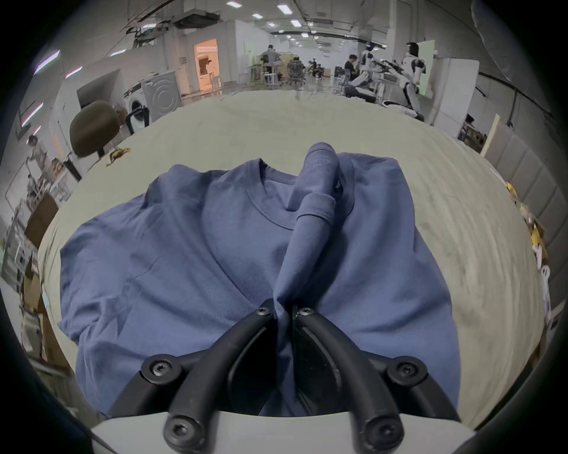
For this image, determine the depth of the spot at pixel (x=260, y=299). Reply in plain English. The estimated depth of the spot at pixel (x=260, y=299) from the camera is 10.6 centimetres.
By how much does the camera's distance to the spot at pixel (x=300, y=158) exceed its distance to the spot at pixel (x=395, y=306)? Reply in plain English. Along the viewing axis, the spot at pixel (x=300, y=158) lies beyond the spot at pixel (x=395, y=306) by 12.1 centimetres.
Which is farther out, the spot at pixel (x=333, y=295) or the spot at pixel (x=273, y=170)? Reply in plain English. Between the spot at pixel (x=333, y=295) and the spot at pixel (x=273, y=170), the more distant from the lens is the spot at pixel (x=273, y=170).
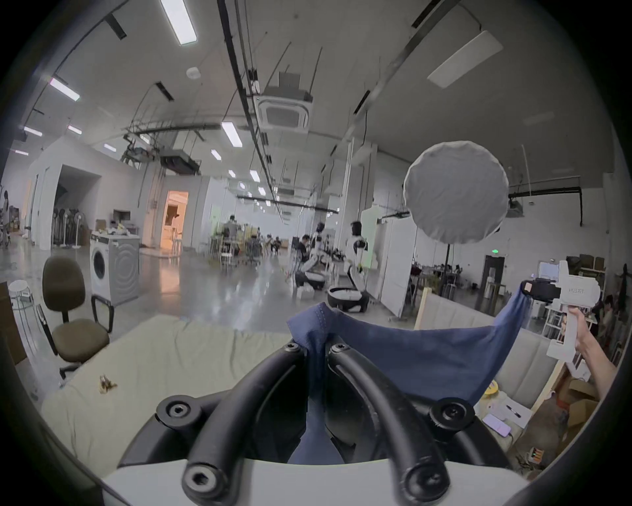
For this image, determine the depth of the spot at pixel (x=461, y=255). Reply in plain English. The estimated depth of the spot at pixel (x=461, y=255) from the camera is 725.9 centimetres.
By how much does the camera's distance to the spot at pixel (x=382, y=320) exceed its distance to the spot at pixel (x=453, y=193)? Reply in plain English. Along the viewing axis, the spot at pixel (x=382, y=320) lies beyond the spot at pixel (x=453, y=193) by 176.1 centimetres.
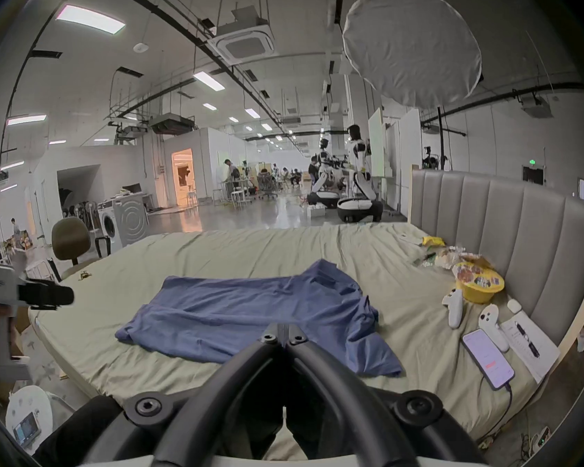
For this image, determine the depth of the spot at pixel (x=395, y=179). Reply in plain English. The estimated depth of the spot at pixel (x=395, y=179) from the camera is 343.6 centimetres.
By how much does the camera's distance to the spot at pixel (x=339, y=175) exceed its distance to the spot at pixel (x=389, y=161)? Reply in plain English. Along the viewing axis, the spot at pixel (x=339, y=175) lies beyond the spot at pixel (x=389, y=161) by 65.3 centimetres.
